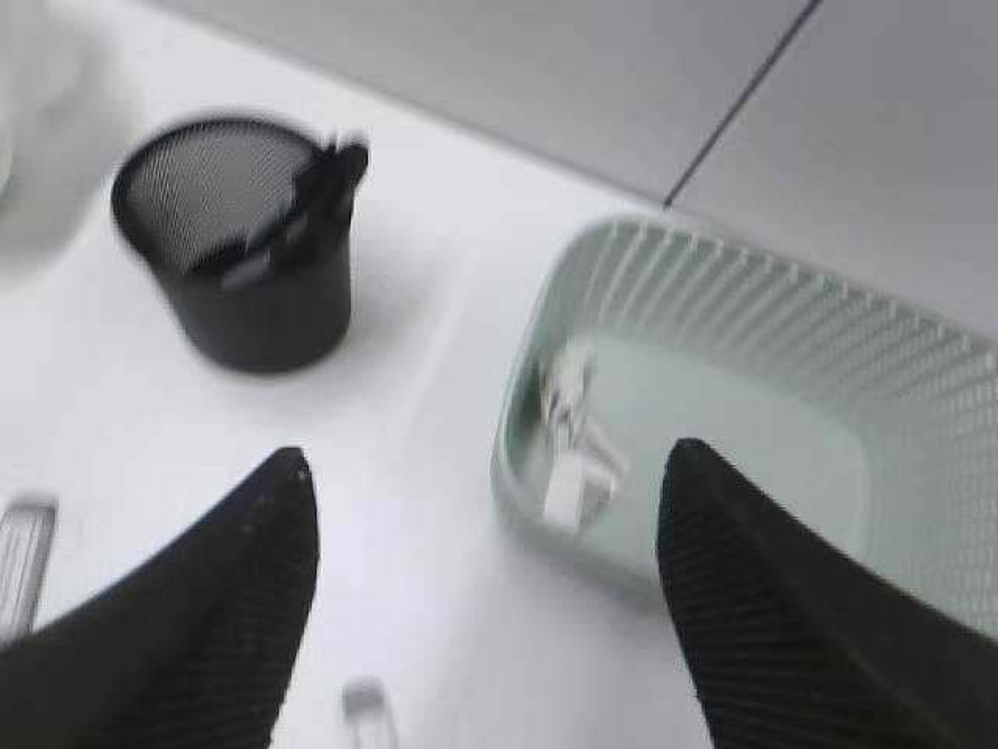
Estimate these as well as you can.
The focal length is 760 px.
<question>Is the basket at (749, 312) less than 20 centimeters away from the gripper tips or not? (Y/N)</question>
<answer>N</answer>
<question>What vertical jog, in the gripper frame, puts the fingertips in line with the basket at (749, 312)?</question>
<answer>down by 6.0 centimeters</answer>
